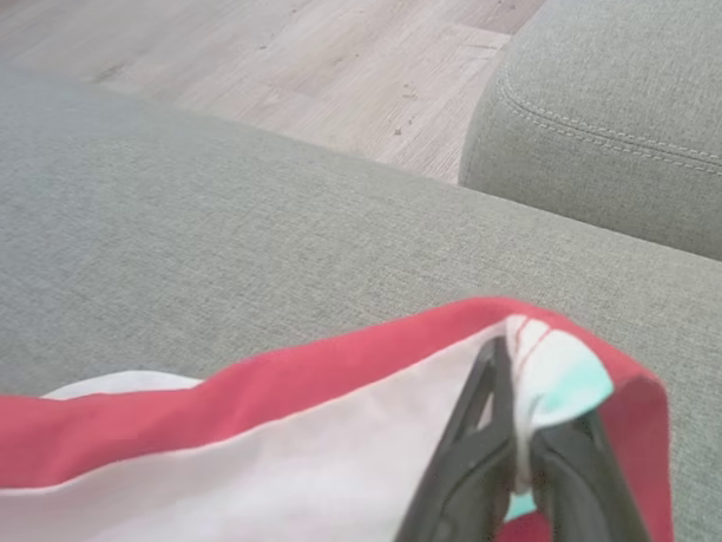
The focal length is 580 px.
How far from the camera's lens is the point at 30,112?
1.369 feet

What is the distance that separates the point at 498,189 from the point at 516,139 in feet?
0.13

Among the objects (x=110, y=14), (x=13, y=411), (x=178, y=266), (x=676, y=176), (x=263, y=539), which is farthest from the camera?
(x=110, y=14)

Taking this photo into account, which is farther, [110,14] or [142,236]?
[110,14]

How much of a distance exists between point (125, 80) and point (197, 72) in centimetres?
12.9

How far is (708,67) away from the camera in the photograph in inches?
13.05

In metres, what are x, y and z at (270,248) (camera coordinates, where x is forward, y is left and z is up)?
(0.278, 0.038, 0.009)

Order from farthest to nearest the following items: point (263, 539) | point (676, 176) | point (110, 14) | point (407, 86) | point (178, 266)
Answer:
point (110, 14) > point (407, 86) > point (676, 176) > point (178, 266) > point (263, 539)

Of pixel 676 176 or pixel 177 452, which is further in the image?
pixel 676 176

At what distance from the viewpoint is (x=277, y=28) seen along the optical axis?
1246 millimetres

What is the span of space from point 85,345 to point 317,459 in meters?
0.14

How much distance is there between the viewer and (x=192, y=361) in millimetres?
236

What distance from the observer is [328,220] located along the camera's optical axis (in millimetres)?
289

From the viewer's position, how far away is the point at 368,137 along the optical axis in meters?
0.96

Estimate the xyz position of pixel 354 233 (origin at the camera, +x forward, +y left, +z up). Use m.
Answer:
(0.277, 0.002, 0.017)

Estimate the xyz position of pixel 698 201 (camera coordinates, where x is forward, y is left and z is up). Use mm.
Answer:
(321, -203, 45)

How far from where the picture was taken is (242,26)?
1.28m

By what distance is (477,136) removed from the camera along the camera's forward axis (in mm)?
426

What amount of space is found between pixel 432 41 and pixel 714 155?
0.87 m

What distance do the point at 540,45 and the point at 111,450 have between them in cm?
36.2

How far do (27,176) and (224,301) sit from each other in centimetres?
17.0

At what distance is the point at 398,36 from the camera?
1137mm

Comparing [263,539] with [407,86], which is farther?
[407,86]
